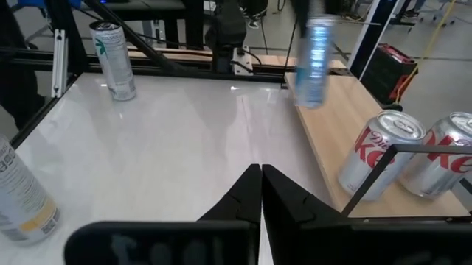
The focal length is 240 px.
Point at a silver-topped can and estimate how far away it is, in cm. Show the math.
Position in the image: (107, 32)
Edges: (104, 21), (124, 99)
Size in pixels = √((124 - 104)² + (99 - 21)²) = 81 px
Real size ≈ 15.7 cm
Distance from the camera = focal length × real size / size in pixels = 240 × 15.7 / 81 = 46.5 cm
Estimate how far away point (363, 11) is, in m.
3.816
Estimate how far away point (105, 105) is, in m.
0.519
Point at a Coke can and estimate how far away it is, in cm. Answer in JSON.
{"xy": [392, 128], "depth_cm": 28.0}
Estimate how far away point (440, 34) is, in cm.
386.5
